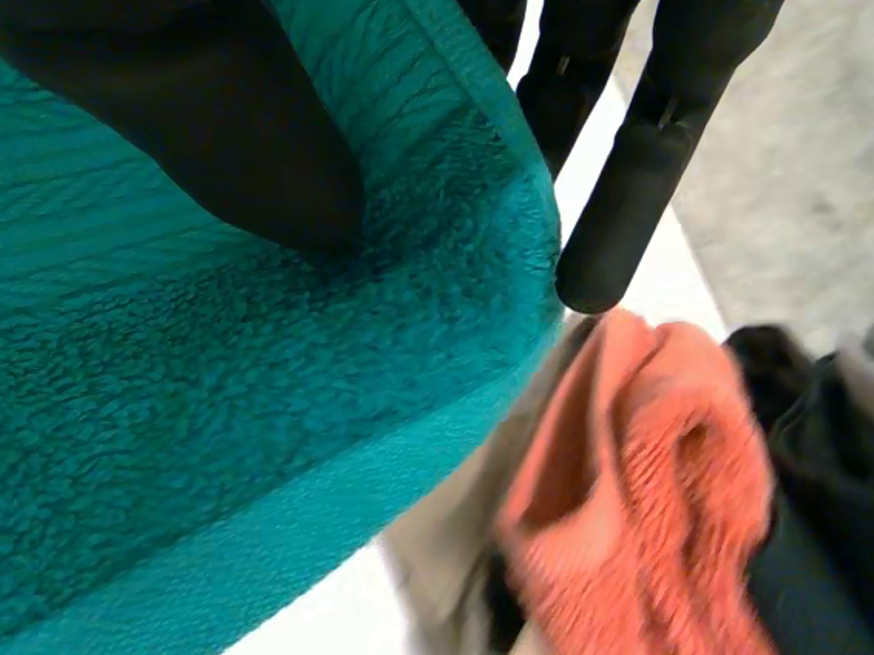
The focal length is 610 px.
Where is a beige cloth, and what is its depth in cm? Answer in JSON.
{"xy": [437, 541], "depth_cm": 19.5}
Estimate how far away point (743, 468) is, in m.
0.157
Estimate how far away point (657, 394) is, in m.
0.176
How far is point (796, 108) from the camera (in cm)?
47.9
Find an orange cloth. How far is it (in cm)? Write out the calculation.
Pixel: (633, 515)
Endpoints: (505, 498), (770, 485)
Size in pixels = sqrt((770 - 505)^2 + (498 - 485)^2) = 265 px
True size ≈ 7.0 cm
Distance = focal length * true size / size in pixels = 610 * 7.0 / 265 = 16.1 cm
